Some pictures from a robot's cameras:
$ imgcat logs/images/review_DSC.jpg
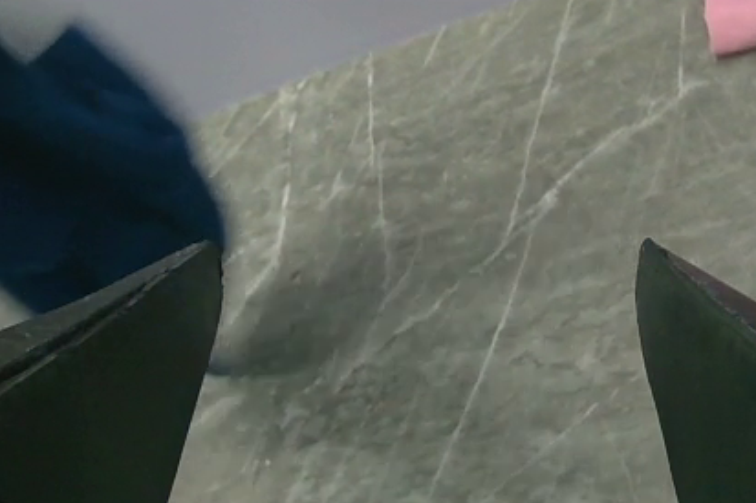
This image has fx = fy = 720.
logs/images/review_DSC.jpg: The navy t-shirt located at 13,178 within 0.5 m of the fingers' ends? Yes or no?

Yes

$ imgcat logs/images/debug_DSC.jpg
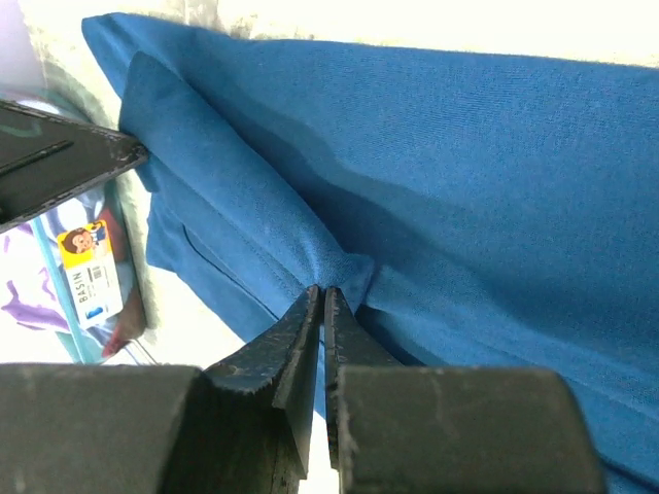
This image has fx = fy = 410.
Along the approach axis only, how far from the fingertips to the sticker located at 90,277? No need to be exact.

Approximately 0.16 m

